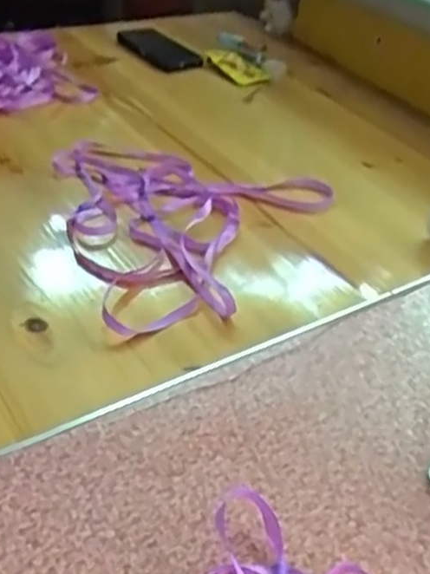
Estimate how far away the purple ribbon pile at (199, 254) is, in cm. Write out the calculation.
Endpoints: (75, 209), (325, 209)
Real size: about 27.9 cm
Size in pixels = 325 - 75 = 250 px
Focal length: about 690 px
Distance = focal length * real size / size in pixels = 690 * 27.9 / 250 = 77.0 cm
